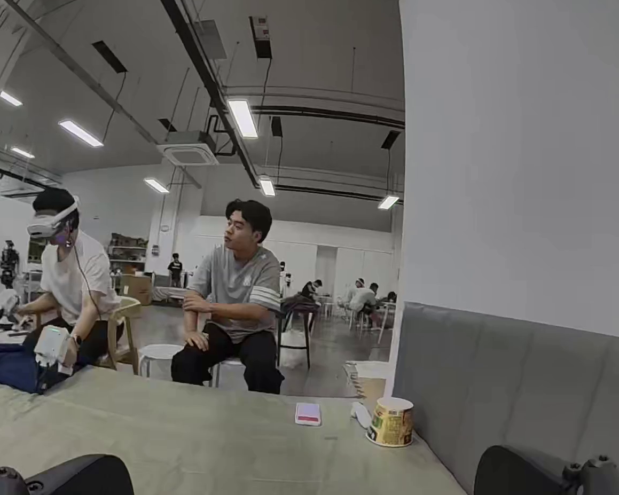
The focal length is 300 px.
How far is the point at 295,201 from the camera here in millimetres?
8312

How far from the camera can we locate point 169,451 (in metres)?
0.514

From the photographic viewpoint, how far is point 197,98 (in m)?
6.345

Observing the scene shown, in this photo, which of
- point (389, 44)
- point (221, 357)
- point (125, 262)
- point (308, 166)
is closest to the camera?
point (221, 357)

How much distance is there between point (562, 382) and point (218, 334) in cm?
142.3

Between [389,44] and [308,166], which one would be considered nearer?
[389,44]

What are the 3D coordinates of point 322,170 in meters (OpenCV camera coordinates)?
(0.402, -2.355, 9.091)

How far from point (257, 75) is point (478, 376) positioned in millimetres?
6582

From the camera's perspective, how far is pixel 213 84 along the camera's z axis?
3.929m

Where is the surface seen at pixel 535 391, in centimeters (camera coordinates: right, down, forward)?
(36.9, 21.1, 36.2)

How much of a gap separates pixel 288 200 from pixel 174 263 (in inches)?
139.56

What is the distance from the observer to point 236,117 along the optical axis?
4.486 meters

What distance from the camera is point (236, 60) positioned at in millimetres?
5335

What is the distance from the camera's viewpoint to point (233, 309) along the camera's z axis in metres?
1.339

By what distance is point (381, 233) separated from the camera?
821.2 cm

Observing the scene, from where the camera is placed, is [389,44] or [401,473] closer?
[401,473]

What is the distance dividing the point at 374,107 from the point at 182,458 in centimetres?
619.9

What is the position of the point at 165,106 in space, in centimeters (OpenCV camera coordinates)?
(-342.3, -358.9, 652.3)

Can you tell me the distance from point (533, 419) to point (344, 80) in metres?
6.461

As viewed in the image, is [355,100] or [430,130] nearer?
[430,130]

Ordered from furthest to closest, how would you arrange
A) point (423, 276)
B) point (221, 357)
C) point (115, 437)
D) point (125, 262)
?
point (125, 262) → point (221, 357) → point (423, 276) → point (115, 437)

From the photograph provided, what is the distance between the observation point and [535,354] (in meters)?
0.390

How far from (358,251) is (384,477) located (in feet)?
24.794
